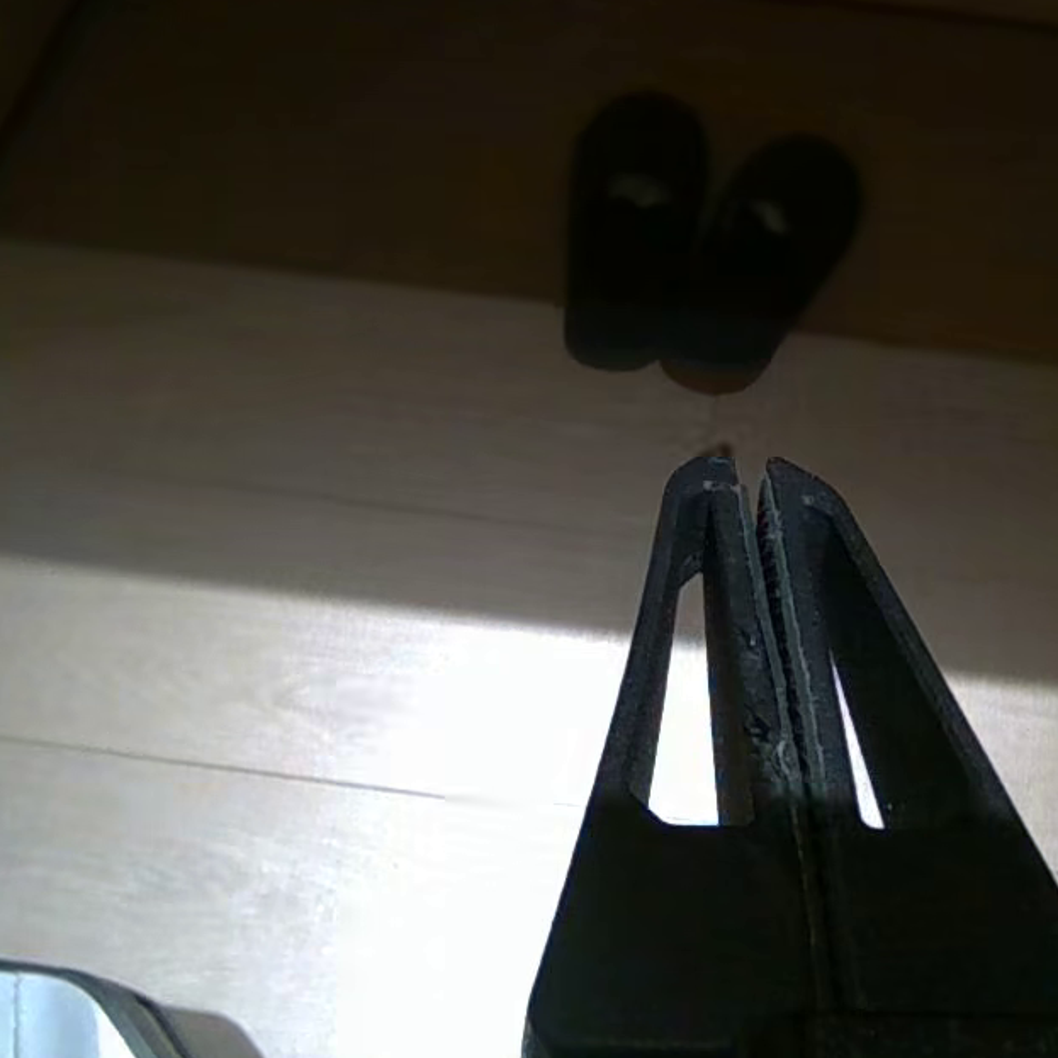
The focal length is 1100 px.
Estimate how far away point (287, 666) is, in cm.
71.6
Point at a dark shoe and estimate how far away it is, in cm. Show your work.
Location: (642, 145)
Opposite edges: (570, 225), (695, 238)
Apparent size = √((695 − 570)² + (238 − 225)²) = 126 px
Real size ≈ 10.0 cm
Distance from the camera = focal length × real size ÷ apparent size = 1100 × 10.0 ÷ 126 = 87.3 cm
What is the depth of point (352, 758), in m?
0.691
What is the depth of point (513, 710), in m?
0.709
